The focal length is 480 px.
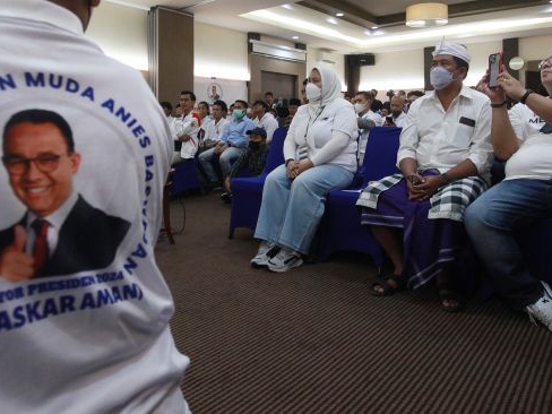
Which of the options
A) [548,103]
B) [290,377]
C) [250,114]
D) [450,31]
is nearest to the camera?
[290,377]

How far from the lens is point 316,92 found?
3059 millimetres

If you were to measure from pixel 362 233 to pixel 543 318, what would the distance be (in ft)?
3.42

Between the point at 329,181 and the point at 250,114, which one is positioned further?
the point at 250,114

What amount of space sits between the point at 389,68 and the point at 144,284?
42.7ft

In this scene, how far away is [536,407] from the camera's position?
1409mm

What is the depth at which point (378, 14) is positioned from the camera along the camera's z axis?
1000 centimetres

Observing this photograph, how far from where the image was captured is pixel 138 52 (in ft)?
25.7

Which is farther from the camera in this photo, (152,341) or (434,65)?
(434,65)

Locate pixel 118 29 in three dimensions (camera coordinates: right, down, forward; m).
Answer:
(-2.48, -2.78, 7.52)

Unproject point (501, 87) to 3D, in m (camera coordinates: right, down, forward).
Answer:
(1.00, -0.53, 2.17)

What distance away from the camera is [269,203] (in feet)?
9.64

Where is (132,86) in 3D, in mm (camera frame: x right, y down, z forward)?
(-183, -154, 614)

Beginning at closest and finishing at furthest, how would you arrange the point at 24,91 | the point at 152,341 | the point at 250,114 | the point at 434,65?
the point at 24,91 < the point at 152,341 < the point at 434,65 < the point at 250,114

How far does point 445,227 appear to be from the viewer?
216 centimetres

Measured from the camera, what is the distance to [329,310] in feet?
7.11

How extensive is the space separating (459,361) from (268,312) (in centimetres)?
81

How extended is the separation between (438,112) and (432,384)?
1485 mm

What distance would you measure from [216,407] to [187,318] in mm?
699

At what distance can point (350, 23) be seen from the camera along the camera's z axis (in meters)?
10.1

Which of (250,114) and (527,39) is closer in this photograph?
(250,114)

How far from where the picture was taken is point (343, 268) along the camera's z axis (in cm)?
281

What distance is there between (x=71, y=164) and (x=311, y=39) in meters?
11.0
